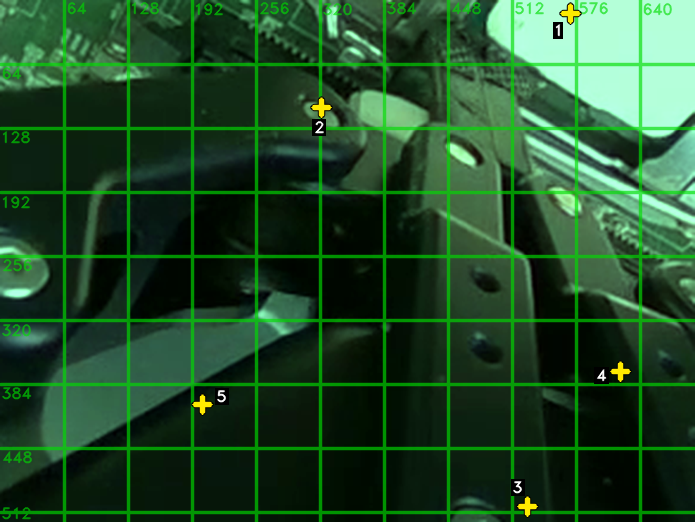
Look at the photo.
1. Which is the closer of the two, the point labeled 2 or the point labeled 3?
The nearer to the camera, of the point labeled 2 and the point labeled 3, is the point labeled 3.
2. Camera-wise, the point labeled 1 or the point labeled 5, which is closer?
The point labeled 1 and the point labeled 5 differ in depth, and the closer of them is the point labeled 5.
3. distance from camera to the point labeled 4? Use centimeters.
Along the camera's viewing axis, the point labeled 4 is 9.0cm out.
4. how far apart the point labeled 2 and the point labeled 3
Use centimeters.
The real-world distance between the point labeled 2 and the point labeled 3 is approximately 5.7cm.
